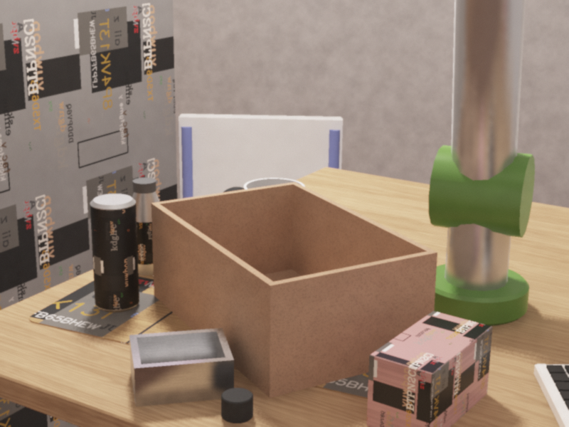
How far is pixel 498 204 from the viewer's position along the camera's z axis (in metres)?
1.136

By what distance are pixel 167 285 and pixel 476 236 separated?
369mm

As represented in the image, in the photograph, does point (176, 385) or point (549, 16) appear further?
point (549, 16)

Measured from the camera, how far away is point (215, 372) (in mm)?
992

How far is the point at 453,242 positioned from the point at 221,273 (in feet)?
0.968

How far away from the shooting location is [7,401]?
1.751 metres

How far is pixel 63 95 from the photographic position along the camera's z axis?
1740 millimetres

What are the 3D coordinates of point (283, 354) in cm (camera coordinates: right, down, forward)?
(-0.1, 13.9, 99.9)

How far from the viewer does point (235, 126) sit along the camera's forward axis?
2591mm

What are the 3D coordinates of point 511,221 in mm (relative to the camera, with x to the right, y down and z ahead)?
(255, 9, 1140)

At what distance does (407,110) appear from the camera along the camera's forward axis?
4.046 meters

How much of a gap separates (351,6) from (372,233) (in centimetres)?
290.2

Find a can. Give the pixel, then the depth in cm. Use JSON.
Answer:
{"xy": [114, 252], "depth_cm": 117.5}

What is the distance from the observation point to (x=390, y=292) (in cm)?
104.6

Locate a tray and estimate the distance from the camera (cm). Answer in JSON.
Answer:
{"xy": [181, 373], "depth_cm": 98.5}

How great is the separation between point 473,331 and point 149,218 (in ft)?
1.594

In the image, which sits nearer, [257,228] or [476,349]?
[476,349]

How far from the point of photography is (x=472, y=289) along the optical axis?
1.189 meters

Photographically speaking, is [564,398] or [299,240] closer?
[564,398]
